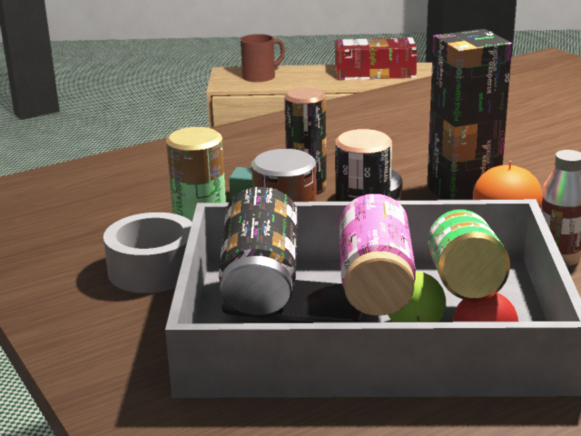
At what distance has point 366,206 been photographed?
3.248 feet

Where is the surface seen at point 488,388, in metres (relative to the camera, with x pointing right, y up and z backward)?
(0.182, -0.156, -0.906)

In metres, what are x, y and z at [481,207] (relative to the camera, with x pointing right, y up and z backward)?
(0.213, 0.012, -1.101)

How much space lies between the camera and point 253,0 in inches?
163.98

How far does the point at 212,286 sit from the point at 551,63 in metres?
0.944

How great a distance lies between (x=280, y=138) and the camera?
148.3 cm

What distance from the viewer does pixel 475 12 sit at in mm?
3432

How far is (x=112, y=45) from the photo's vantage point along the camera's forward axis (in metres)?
4.162

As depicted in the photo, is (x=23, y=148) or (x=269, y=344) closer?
(x=269, y=344)

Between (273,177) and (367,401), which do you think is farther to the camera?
(273,177)

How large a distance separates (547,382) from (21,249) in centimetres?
63.7

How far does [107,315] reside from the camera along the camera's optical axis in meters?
1.050

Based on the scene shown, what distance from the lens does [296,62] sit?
3.903 meters

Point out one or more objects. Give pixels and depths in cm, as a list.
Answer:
- bottle [565,204]: 108.7 cm
- box [467,110]: 120.7 cm

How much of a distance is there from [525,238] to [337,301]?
0.246 metres

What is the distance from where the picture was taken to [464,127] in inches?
47.88

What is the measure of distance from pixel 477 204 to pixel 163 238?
0.363 m

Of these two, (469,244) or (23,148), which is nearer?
(469,244)
